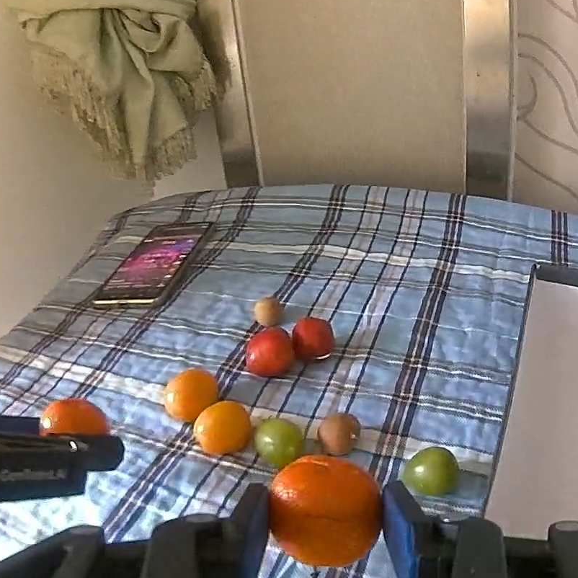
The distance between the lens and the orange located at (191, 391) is 33.0 centimeters.
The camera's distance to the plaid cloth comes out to 44.9 centimeters.
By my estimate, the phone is 49.7 centimeters from the camera.
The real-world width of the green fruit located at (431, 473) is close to 2.9 centimeters.
